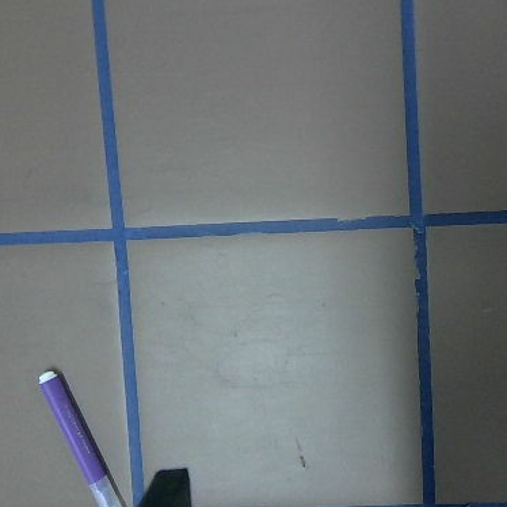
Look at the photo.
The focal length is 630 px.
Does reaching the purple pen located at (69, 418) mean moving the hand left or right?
Left

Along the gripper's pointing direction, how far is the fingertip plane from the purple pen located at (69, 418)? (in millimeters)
343 mm

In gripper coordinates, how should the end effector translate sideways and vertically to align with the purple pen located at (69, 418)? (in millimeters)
Left by 229 mm, down by 117 mm

